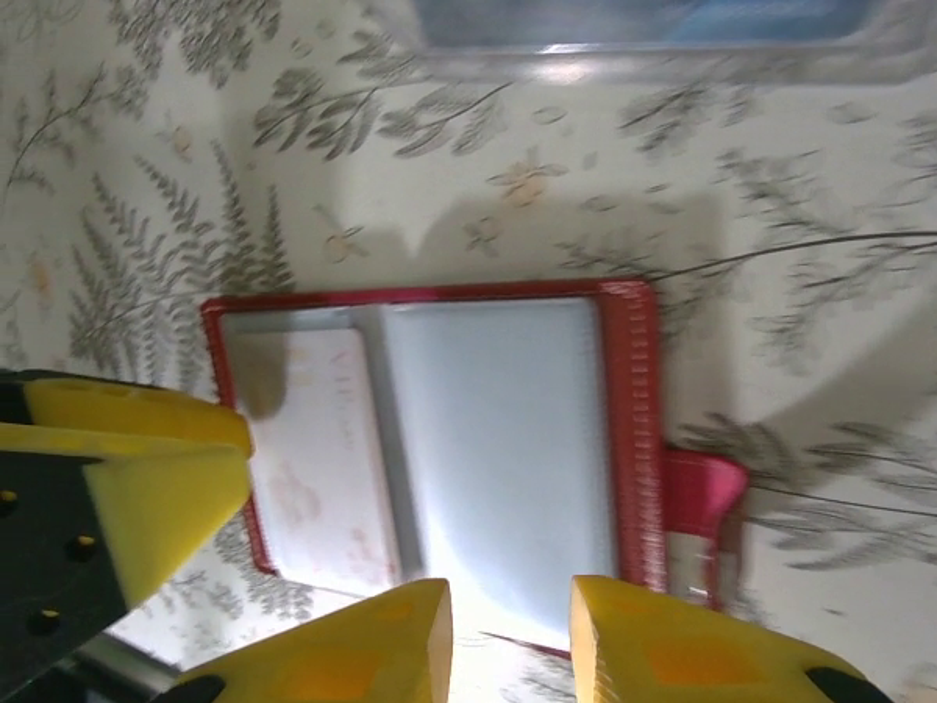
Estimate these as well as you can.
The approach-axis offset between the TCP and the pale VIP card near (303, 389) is 4 inches.
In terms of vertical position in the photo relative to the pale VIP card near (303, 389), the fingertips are further down.
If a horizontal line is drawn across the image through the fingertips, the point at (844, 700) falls below it.
